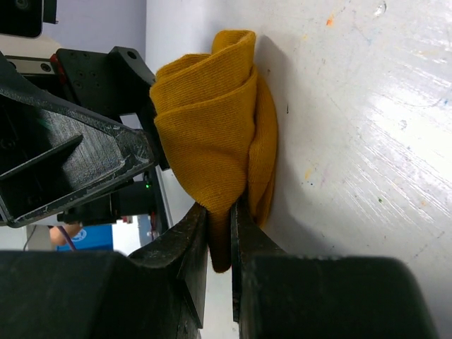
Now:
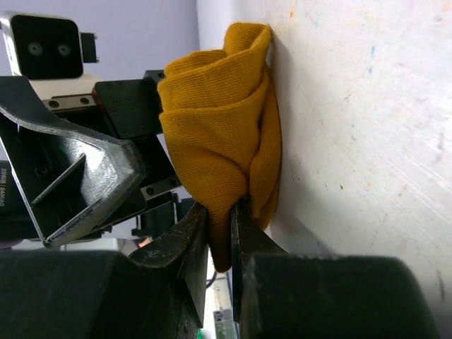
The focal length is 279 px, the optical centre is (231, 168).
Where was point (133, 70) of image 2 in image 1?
[61, 30]
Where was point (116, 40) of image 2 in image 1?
out of view
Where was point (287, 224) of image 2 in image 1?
[286, 225]
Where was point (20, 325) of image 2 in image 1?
on the gripper
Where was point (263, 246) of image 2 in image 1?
on the gripper
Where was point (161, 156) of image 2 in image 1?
hidden
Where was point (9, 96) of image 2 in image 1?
out of view
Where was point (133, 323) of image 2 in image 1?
on the gripper
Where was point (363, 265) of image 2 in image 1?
on the gripper
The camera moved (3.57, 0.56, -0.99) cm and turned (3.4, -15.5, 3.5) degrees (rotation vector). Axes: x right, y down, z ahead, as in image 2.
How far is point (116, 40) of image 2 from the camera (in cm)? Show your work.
Match in image 1: out of view, so can't triangulate
Depth by eye ~ 60.1 cm
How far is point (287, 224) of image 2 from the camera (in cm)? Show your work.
Match in image 1: (286, 225)
Lens distortion: small
With the camera's turn undone = (286, 225) rotated by (-3.4, 15.5, -3.5) degrees = (377, 243)
Shift in x = 377 - 287 = 90 px
Pixels from centre = 377 - 231 = 146 px
Depth = (focal length * move right - pixels from centre * move ahead) / shift = (279 * 3.57 - 146 * (-0.99)) / 90 = (996.03 - (-144.54)) / 90 = 1140.57 / 90 = 12.7 cm
